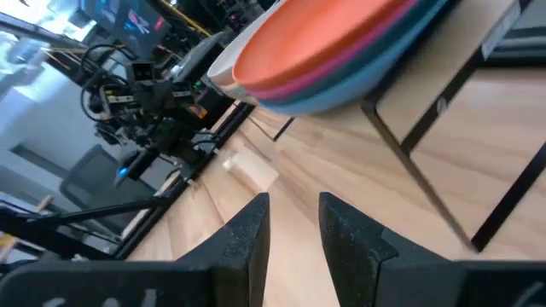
Operator: How far from the tips of my gripper is the orange plate located at (277, 52)? Give it in inches. Return JSON.
Robot: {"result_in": 8.9}
